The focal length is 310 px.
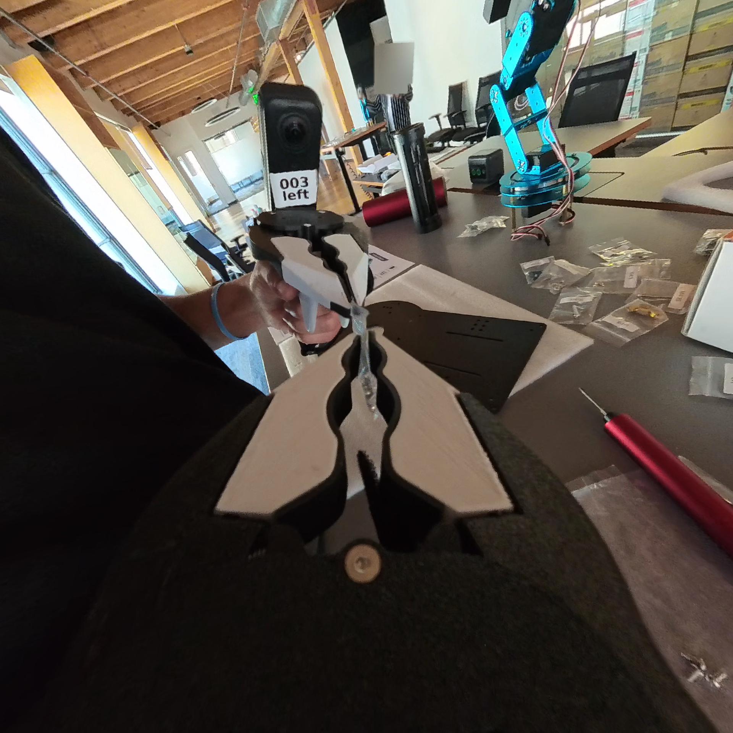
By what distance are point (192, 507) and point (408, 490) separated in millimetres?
46

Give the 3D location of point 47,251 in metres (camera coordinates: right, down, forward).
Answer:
(-0.207, -0.075, 0.199)

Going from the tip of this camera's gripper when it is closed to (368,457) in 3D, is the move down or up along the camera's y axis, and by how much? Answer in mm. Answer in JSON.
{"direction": "down", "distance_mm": 100}

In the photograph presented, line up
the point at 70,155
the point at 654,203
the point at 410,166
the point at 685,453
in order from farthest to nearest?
the point at 70,155, the point at 410,166, the point at 654,203, the point at 685,453

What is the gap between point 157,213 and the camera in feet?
14.804

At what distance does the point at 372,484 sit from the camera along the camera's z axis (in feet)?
0.870

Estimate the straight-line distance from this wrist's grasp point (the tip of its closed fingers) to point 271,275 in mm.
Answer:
139

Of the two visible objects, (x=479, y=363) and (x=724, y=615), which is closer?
(x=724, y=615)

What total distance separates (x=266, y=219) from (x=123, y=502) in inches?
9.14

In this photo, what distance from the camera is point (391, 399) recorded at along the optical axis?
0.320 feet

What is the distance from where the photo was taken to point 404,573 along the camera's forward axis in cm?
5.0

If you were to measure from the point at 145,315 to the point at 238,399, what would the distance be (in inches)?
4.04

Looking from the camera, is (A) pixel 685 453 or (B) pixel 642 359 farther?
(B) pixel 642 359

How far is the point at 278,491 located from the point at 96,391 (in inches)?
8.78

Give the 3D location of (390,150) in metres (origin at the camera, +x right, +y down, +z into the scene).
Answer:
(0.331, -2.955, 4.202)

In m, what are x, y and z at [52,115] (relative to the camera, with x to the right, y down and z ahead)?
(-3.427, -2.739, 3.356)

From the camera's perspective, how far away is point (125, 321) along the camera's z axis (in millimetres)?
237

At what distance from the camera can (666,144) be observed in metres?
1.156

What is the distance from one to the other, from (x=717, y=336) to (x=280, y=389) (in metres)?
0.339

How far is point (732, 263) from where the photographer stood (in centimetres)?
21.3

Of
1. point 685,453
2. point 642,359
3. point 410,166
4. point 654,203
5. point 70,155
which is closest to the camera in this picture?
point 685,453

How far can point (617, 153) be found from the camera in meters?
3.207

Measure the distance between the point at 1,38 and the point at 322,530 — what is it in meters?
6.247

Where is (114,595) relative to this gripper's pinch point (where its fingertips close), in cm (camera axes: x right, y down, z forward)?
(-4.1, 5.3, -10.1)

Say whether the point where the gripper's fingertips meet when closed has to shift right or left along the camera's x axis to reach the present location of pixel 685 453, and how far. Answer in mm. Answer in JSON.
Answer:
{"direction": "right", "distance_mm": 213}

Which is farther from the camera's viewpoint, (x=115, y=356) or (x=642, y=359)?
(x=642, y=359)

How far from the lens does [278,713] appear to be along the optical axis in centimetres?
3.7
